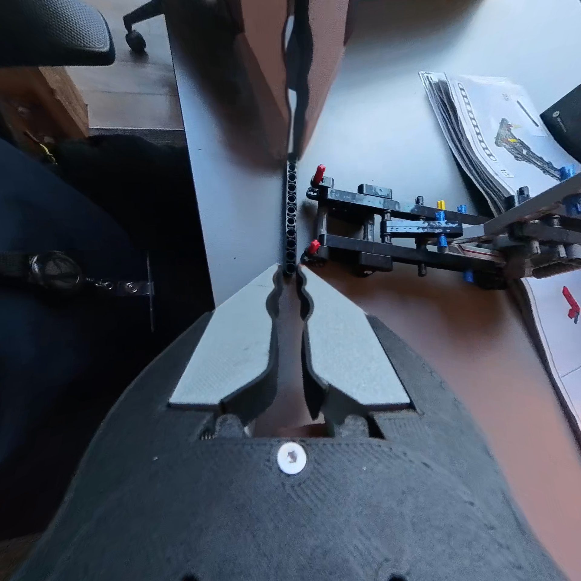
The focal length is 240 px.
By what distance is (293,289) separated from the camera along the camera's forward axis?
154 millimetres

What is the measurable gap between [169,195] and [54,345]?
0.736 feet

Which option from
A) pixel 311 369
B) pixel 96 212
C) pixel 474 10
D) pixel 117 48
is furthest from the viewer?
pixel 117 48

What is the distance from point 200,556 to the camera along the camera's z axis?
1.50 inches

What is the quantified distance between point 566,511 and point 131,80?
154.4 centimetres

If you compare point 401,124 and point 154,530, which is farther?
point 401,124

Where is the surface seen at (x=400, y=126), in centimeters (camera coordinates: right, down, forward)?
(9.6, -14.3, 21.2)

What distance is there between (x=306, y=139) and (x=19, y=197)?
20.3 centimetres

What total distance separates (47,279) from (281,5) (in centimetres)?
21.1

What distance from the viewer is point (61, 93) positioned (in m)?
0.75

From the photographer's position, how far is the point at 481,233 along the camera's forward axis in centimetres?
14.7

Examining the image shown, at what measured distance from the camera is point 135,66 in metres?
1.01

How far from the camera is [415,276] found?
17.9 cm

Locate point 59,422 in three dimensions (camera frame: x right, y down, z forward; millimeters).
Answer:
(-171, 98, 180)

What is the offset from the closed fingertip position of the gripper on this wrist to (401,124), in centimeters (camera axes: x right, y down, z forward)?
(9.7, -13.1, 5.9)

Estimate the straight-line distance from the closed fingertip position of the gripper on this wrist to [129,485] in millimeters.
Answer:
122

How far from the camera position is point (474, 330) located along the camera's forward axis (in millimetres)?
180

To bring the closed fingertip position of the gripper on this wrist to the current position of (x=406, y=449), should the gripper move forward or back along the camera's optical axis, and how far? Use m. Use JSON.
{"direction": "back", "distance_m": 0.098}

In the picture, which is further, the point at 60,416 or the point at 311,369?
the point at 60,416

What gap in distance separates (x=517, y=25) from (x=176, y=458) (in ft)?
1.75

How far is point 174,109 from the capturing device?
3.317 ft

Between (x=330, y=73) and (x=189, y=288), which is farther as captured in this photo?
(x=189, y=288)

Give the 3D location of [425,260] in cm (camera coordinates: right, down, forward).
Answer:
(8.5, -1.9, 15.4)

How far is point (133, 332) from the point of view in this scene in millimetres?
229

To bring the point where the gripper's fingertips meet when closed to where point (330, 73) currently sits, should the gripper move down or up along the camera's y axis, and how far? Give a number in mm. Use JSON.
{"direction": "up", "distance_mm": 117}

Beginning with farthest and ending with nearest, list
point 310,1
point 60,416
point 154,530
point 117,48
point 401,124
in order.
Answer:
point 117,48 > point 401,124 > point 60,416 > point 310,1 > point 154,530

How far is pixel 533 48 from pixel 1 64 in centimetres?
58.1
